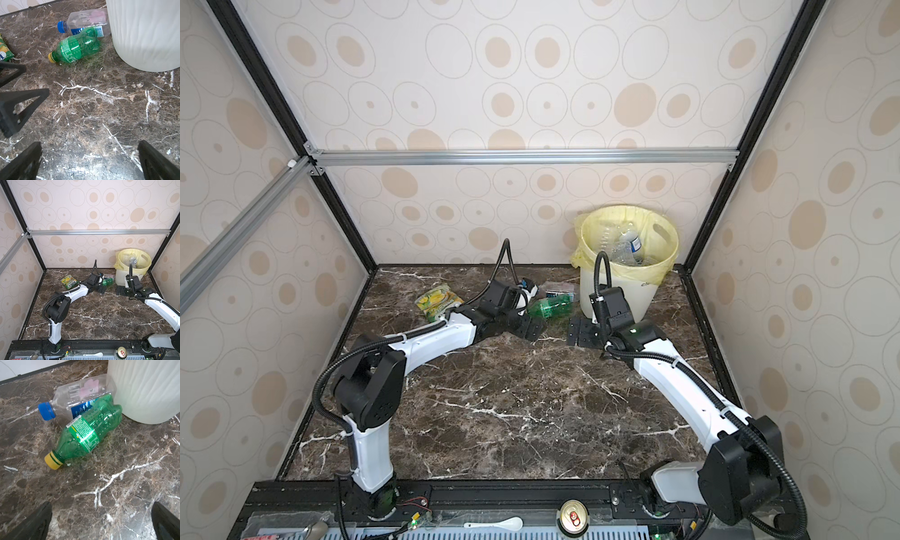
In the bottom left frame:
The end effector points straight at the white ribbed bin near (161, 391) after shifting 103 mm right and 94 mm up.
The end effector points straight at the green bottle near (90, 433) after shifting 18 mm left and 36 mm up.
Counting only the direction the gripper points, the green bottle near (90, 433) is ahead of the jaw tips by 100 mm.
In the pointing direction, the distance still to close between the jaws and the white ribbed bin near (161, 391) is 130 mm.
